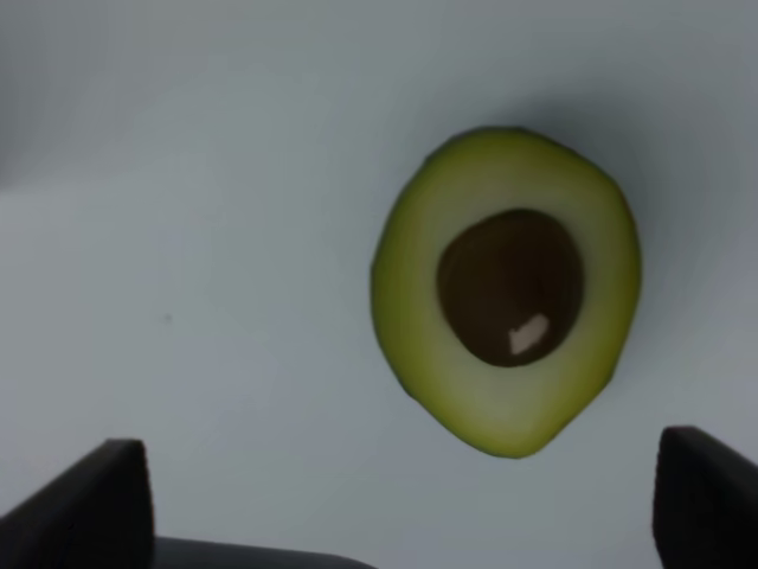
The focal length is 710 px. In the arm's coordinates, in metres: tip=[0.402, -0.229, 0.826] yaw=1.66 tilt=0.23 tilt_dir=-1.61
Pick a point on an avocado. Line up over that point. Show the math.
Avocado: pixel (506, 273)
Spot straight below the gripper: (450, 326)
Gap right in the picture ≈ 0.013 m
Gap up in the picture ≈ 0.014 m
Picture right, in the arm's axes = (cos(yaw), sin(yaw)) = (cos(1.66), sin(1.66)) = (-0.089, 0.996)
Picture up, in the arm's axes = (-sin(yaw), cos(yaw)) = (-0.996, -0.089)
Move = gap right × picture right + gap up × picture up = 0.013 × (-0.089, 0.996) + 0.014 × (-0.996, -0.089) = (-0.015, 0.012) m
New position = tip + move = (0.402, -0.229) + (-0.015, 0.012) = (0.387, -0.217) m
Distance to move = √((-0.015)² + 0.012²) = 0.019 m
Lined up before the move (within 0.02 m)? 0.019 < 0.02, so yes
